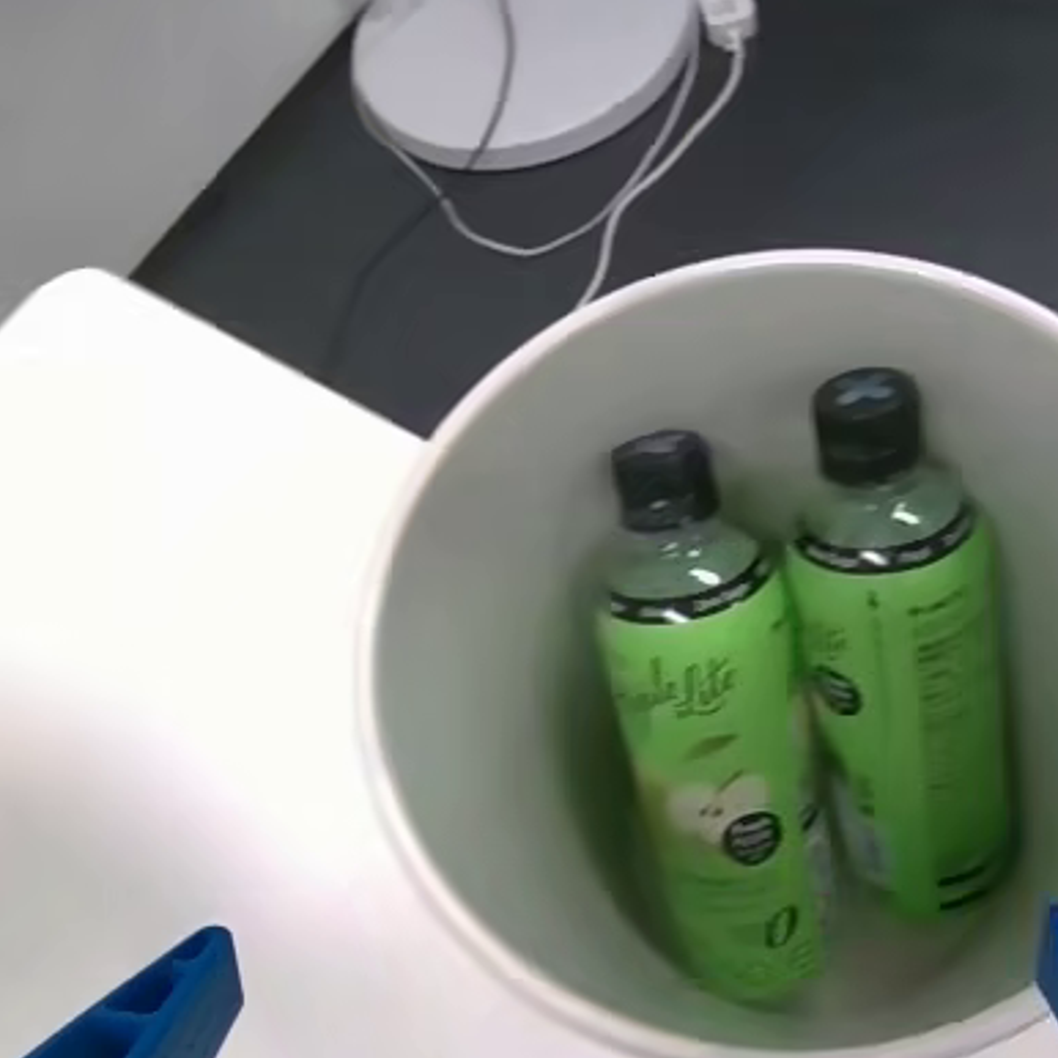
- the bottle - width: 0.062 m.
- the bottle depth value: 0.340 m.
